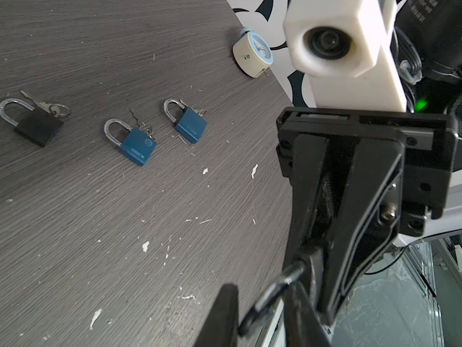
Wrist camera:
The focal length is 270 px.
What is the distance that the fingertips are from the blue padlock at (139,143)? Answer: Roughly 29.7 centimeters.
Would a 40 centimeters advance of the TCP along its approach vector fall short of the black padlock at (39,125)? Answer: No
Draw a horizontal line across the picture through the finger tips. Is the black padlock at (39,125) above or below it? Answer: The black padlock at (39,125) appears above the finger tips in the picture.
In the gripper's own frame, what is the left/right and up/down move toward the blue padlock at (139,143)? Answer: In the end effector's frame, pointing the fingers straight at the blue padlock at (139,143) calls for a shift of 14.7 centimeters left and 6.6 centimeters down.
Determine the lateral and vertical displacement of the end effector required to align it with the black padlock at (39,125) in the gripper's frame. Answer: The gripper should go 22.1 centimeters left and 2.1 centimeters down.
